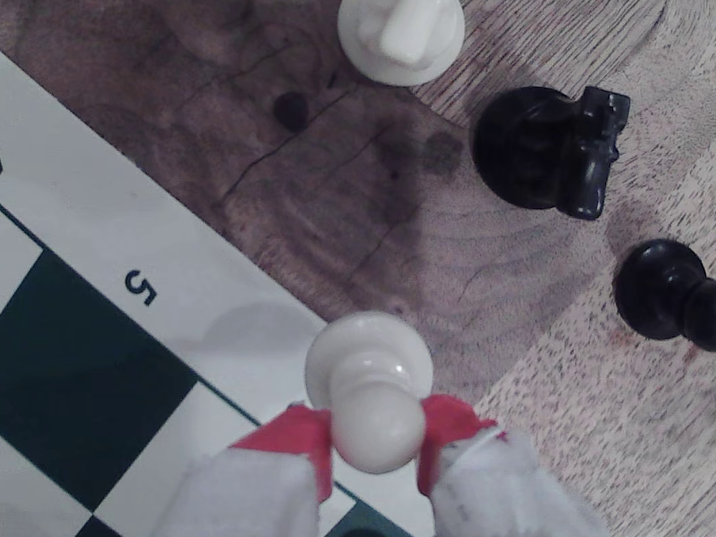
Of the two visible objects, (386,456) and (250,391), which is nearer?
(386,456)

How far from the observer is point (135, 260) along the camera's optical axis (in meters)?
0.143

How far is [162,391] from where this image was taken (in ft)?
0.481

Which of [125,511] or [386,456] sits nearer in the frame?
[386,456]

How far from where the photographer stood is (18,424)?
0.146 m

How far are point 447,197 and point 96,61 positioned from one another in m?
0.067

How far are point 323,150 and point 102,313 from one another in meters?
0.049

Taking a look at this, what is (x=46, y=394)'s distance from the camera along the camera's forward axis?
14.6 cm

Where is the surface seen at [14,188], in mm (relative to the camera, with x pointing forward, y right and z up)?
(140, -62, 14)

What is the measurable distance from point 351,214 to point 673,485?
86 mm

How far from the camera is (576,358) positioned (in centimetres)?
15.0

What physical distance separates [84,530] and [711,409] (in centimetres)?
12.8

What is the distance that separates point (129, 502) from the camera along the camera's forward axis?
0.150 metres

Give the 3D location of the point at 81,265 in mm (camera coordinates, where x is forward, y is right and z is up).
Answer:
(143, -49, 0)

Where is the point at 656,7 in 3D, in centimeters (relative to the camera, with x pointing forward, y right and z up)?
(14.1, 5.7, 4.9)

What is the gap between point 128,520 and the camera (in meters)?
0.150

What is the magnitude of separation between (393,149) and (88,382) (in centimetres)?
7.0

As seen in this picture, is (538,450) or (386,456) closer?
(386,456)

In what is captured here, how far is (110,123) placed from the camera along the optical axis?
14.0 centimetres

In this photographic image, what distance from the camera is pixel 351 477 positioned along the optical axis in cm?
15.0

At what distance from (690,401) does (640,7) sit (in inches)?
3.06
